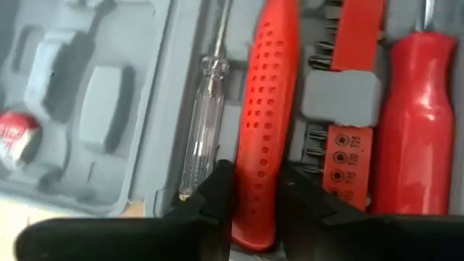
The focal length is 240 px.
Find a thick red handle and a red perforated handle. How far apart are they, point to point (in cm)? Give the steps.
Thick red handle: pixel (413, 124), depth ≈ 8.1 cm
Red perforated handle: pixel (270, 109), depth ≈ 8.6 cm
Difference across the image ≈ 5.0 cm
Depth difference = 8.6 - 8.1 = 0.5 cm
Total distance = √(difference across the image² + depth difference²) = √(5.0² + 0.5²) = 5.0 cm
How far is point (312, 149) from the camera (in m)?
0.09
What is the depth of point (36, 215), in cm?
13.1
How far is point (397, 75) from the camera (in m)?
0.09
